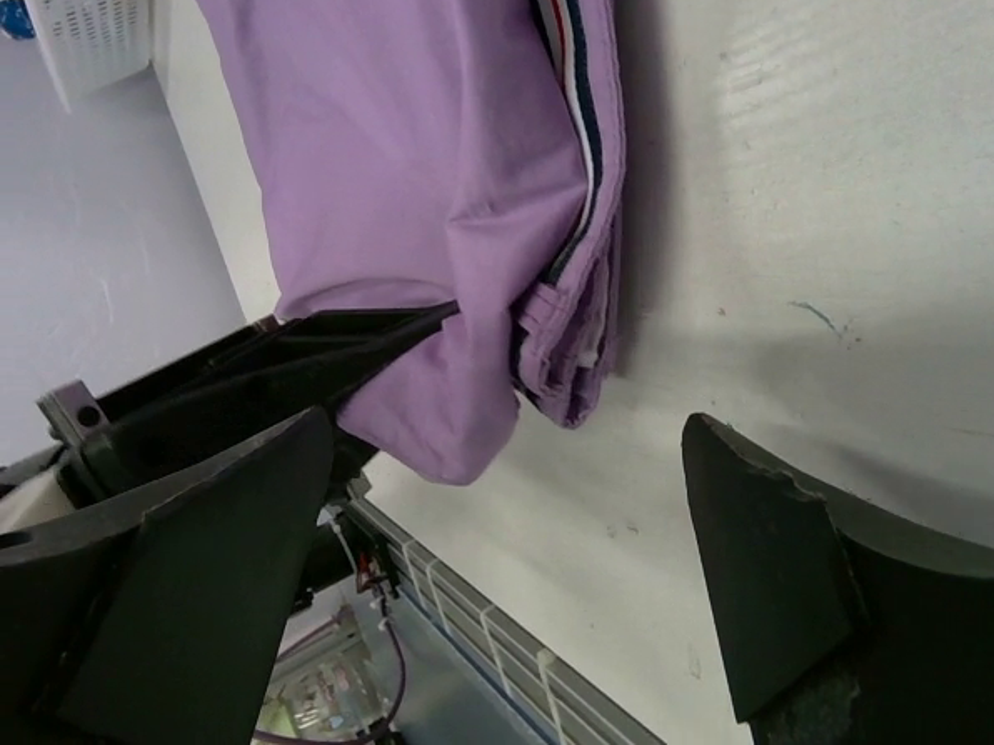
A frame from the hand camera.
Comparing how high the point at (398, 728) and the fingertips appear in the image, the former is lower.
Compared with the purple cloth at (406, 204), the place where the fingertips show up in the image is lower.
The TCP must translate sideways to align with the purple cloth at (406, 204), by 0.041m to the left.
